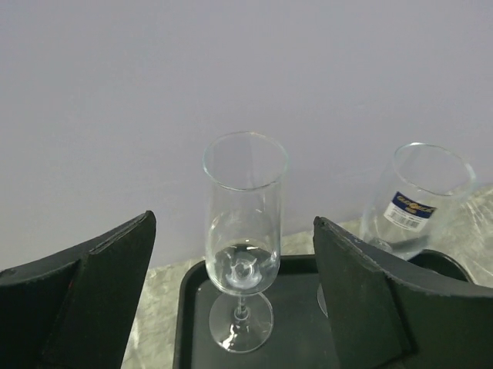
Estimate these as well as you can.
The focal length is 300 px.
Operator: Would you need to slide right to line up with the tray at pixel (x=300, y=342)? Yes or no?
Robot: yes
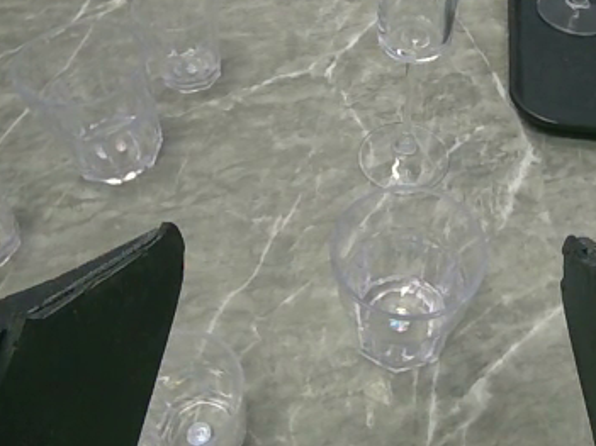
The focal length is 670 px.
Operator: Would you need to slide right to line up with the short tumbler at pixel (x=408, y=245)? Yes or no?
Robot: yes
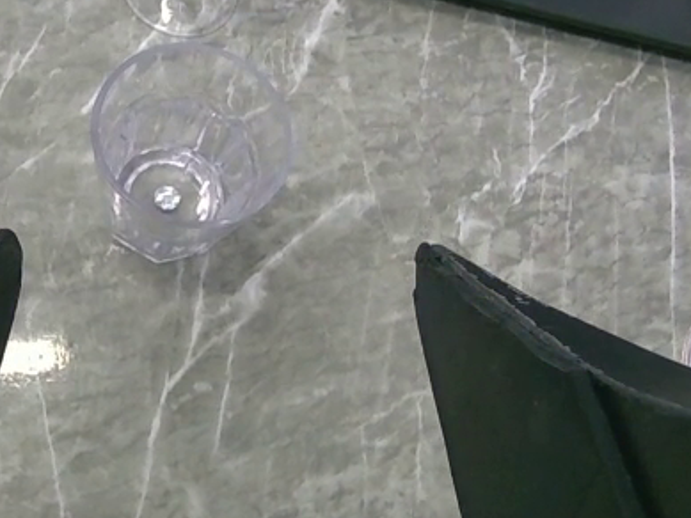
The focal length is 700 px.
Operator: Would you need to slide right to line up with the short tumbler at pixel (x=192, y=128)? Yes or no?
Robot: no
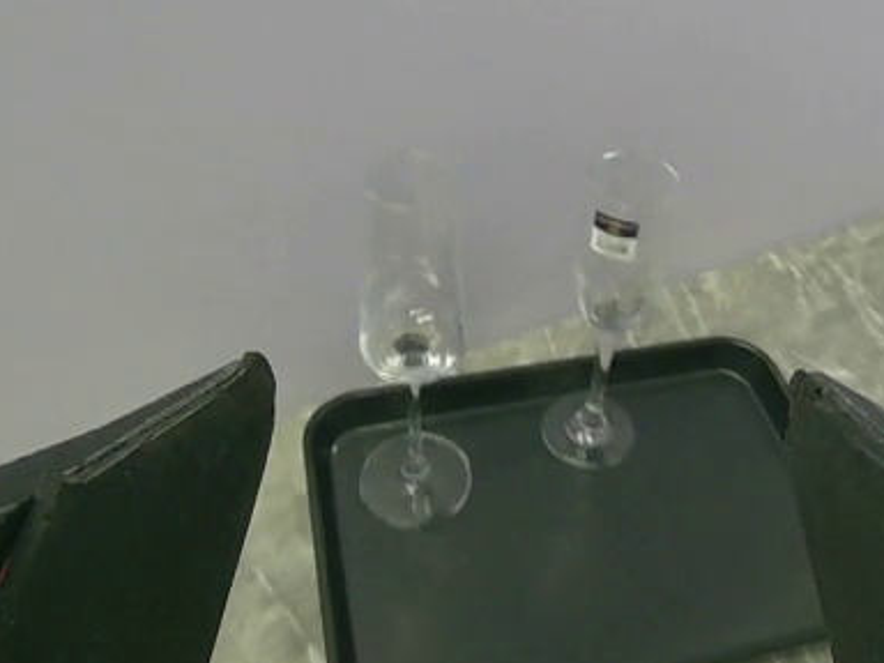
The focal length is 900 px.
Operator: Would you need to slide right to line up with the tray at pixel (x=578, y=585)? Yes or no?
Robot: yes
